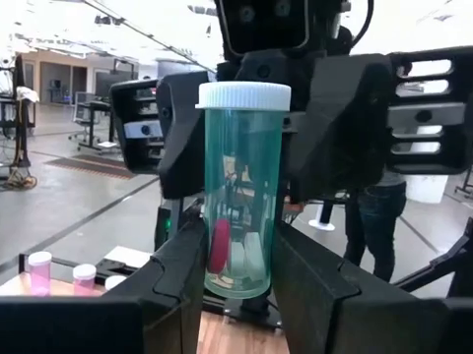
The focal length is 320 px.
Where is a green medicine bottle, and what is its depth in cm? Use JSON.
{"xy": [244, 106], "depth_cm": 8.6}
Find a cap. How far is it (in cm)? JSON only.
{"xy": [227, 94], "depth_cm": 8.6}
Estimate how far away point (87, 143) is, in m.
5.451
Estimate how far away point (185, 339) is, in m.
0.061
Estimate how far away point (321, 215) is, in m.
3.575
